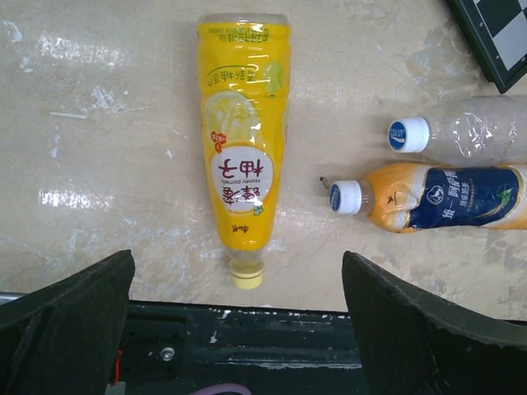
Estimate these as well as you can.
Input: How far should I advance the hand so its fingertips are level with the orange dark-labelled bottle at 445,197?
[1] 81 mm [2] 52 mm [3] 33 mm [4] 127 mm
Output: 4
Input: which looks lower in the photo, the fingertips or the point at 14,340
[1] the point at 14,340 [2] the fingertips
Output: 1
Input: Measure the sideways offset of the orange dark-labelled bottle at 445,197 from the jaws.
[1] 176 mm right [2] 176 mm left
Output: 1
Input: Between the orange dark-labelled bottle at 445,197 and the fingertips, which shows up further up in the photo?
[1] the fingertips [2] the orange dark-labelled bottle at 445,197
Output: 2
